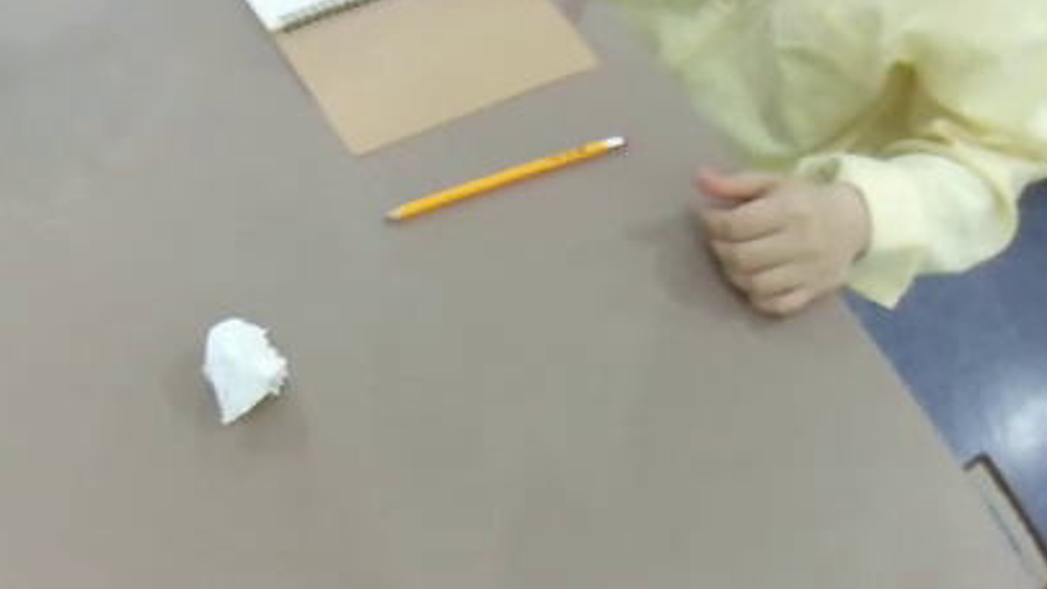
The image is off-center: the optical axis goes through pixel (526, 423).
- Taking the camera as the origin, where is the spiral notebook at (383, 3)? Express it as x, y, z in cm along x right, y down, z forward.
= (-11.1, -32.9, 66.7)
